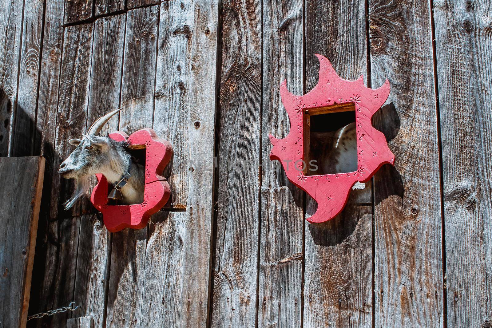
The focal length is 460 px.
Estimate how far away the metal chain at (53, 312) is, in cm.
338.5
